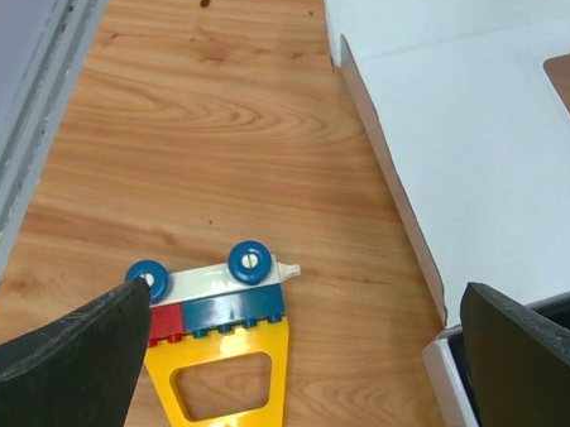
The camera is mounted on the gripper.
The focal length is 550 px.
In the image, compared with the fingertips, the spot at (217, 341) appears lower.
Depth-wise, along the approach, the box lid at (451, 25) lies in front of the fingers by 0.293 metres.
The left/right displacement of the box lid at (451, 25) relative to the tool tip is 0.105 metres to the right.
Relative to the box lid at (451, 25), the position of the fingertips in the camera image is lower.
